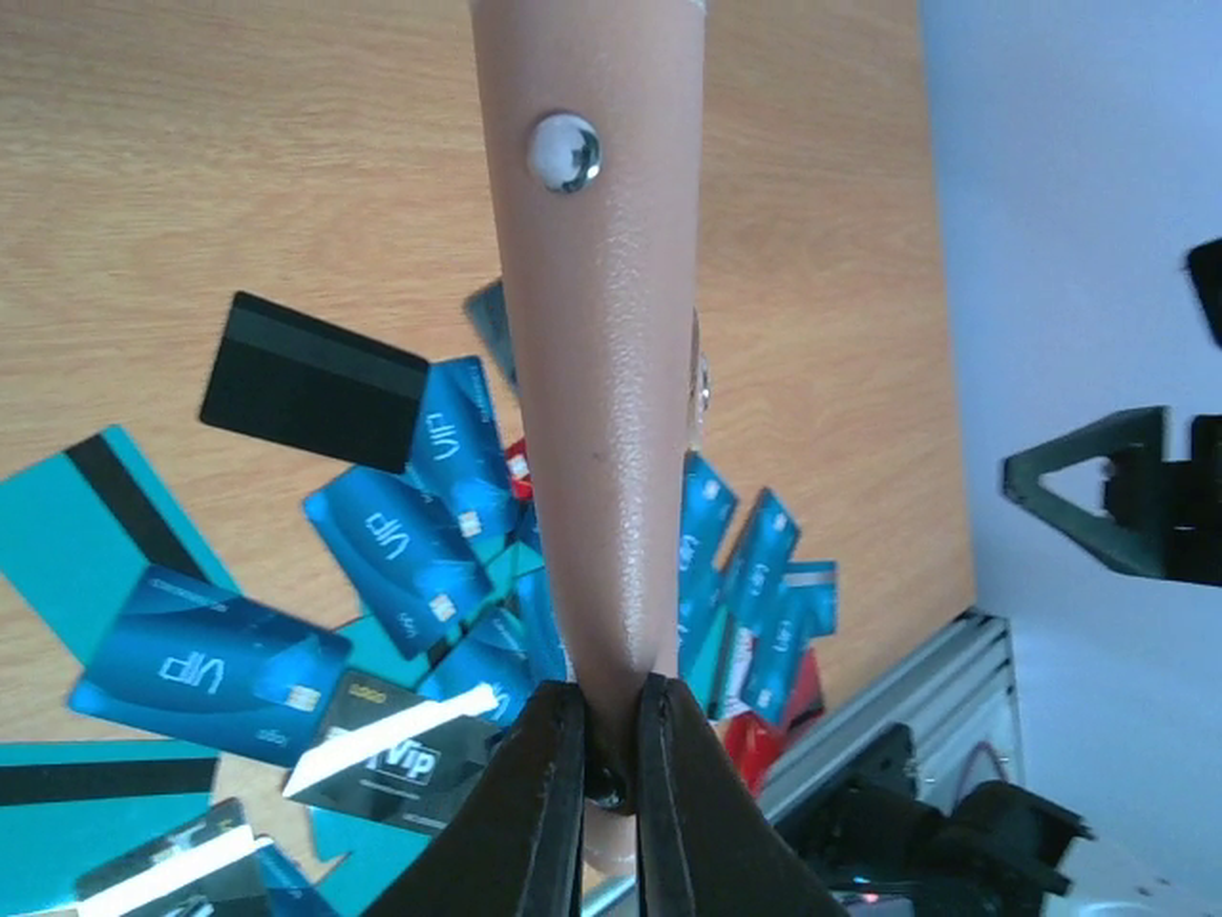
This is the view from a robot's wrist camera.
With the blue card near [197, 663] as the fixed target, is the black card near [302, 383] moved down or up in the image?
down
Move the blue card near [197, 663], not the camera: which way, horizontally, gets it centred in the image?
right
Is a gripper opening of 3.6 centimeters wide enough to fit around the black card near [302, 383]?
nope
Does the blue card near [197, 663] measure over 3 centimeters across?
yep
